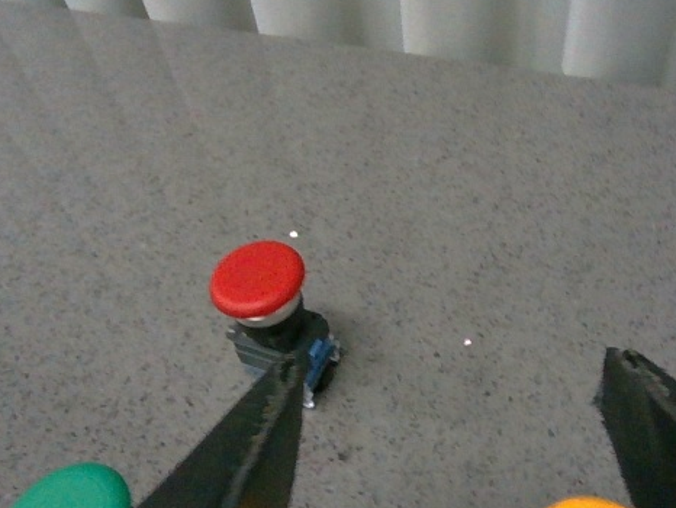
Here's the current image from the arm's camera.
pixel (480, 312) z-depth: 292 mm
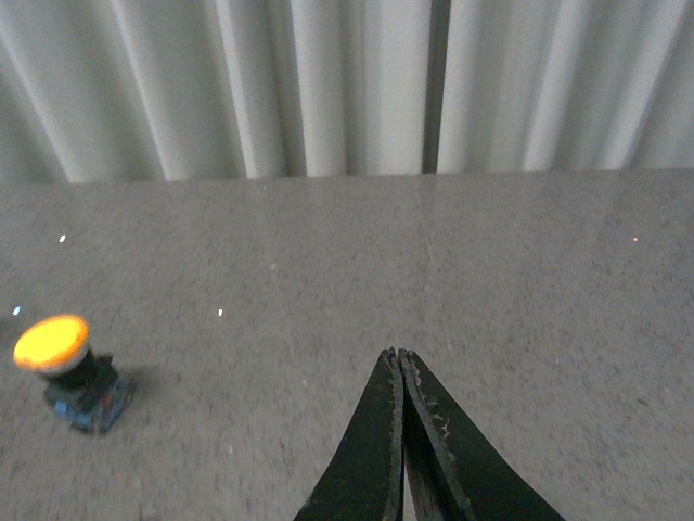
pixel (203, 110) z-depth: 572 mm
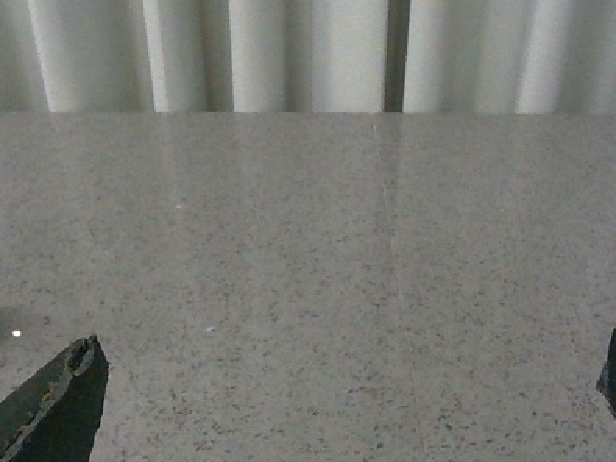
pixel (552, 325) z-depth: 355 mm
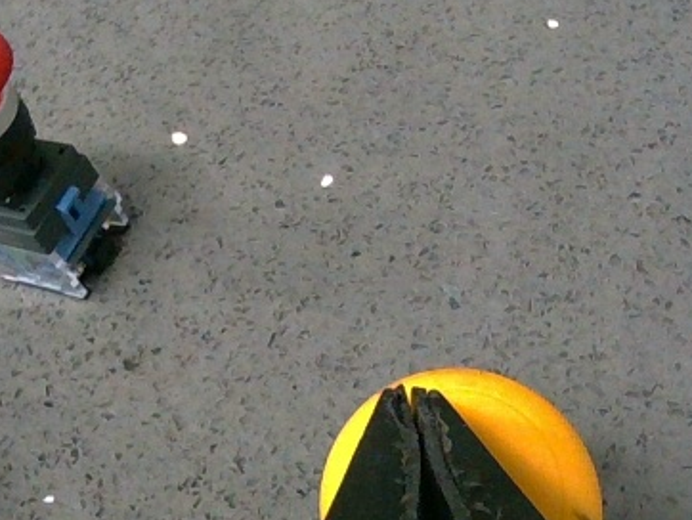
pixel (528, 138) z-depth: 236 mm
